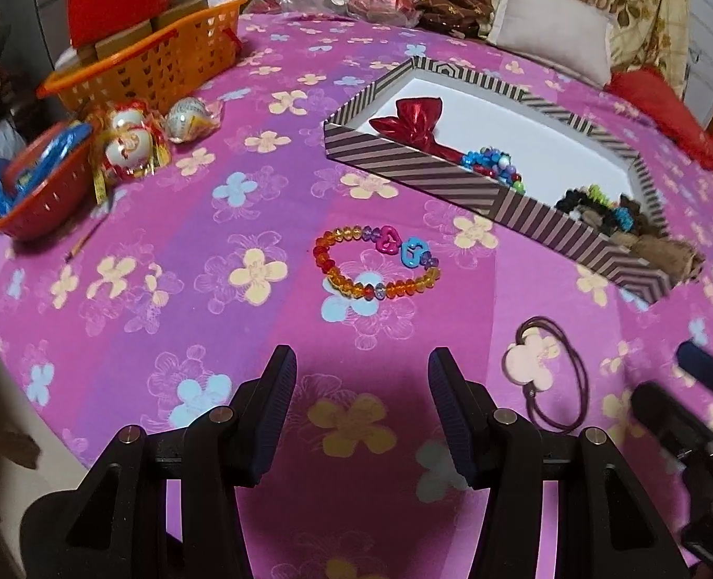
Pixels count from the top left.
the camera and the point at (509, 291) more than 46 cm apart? no
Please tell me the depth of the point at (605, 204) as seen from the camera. around 22.5 cm
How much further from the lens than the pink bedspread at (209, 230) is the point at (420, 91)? around 11.8 cm
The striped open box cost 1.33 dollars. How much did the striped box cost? The striped box cost 1.33 dollars.
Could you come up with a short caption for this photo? A robot gripper reaches toward a beaded bracelet on a bright floral cloth.
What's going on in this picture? A black two-fingered gripper hovers over a pink and purple floral cloth with a beaded bracelet, a dark hair tie, a striped open box of accessories and some colourful baskets on it.
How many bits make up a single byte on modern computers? Eight bits
